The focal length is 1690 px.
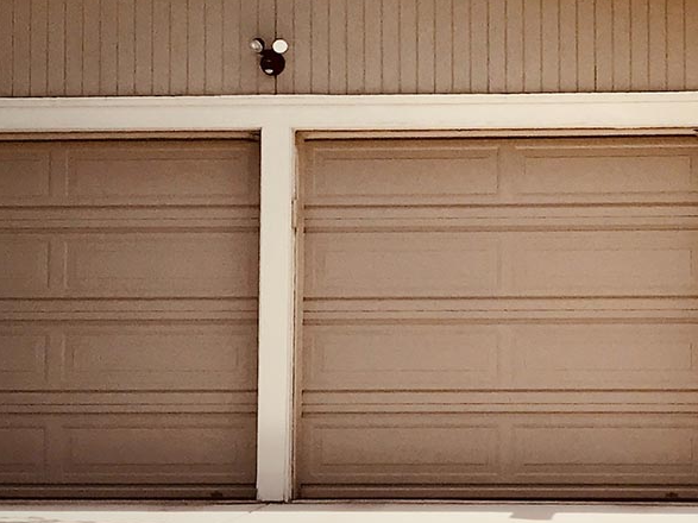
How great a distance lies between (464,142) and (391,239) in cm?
86

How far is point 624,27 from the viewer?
11485mm

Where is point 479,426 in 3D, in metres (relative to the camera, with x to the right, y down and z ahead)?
(0.91, 1.15, 11.79)

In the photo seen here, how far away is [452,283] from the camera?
11.9 m

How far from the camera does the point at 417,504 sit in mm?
11580

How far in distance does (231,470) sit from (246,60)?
9.41 ft

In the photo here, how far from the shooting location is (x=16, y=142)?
12564 millimetres

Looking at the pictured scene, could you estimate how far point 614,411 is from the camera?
11.6 m

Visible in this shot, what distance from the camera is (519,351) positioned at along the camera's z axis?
1176 cm

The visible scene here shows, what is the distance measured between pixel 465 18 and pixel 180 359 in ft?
10.2

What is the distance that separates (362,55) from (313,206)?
1129mm

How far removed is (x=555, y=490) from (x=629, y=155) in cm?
239

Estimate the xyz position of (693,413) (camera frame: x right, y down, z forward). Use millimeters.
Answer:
(2365, 1048, 11485)

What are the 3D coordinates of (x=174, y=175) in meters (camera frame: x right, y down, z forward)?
(-1.22, -0.61, 12.31)

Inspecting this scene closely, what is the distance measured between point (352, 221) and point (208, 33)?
165cm

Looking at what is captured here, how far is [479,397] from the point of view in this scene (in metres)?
11.8

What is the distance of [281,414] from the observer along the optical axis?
38.9ft

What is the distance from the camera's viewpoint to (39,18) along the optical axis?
12347 millimetres
